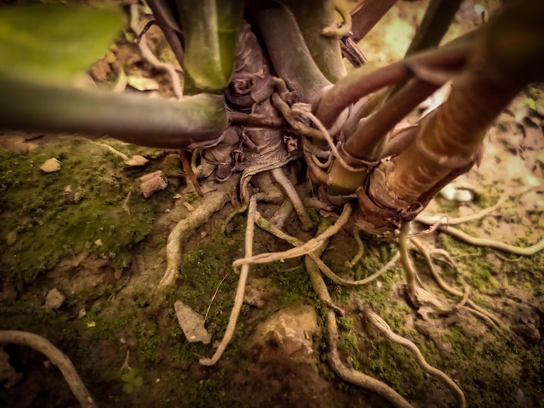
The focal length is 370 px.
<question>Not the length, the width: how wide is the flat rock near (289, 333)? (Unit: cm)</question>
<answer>4.7 centimeters</answer>
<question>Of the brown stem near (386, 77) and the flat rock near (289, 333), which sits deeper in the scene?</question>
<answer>the flat rock</answer>
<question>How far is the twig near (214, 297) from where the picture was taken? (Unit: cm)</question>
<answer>26.3 centimeters</answer>
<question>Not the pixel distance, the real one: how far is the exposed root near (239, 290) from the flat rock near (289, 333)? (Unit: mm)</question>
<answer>45 millimeters</answer>
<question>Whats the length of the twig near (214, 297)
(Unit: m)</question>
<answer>0.037 meters</answer>
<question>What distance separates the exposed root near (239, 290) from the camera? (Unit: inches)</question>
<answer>9.3 inches</answer>
